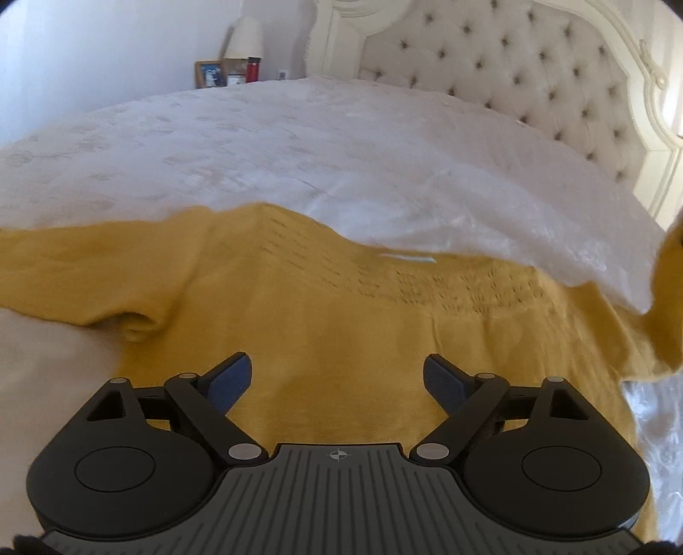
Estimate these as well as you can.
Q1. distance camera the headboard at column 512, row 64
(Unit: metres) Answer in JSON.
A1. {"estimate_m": 0.832}

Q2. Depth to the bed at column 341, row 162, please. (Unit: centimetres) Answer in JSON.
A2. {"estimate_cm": 40.8}

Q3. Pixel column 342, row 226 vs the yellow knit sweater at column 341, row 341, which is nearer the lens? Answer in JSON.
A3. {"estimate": "yellow knit sweater at column 341, row 341"}

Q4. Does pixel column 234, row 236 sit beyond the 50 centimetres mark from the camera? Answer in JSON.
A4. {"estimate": false}

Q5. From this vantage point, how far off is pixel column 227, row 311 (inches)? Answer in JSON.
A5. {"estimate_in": 7.0}

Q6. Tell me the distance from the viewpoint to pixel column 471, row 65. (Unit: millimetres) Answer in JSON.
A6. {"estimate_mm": 909}

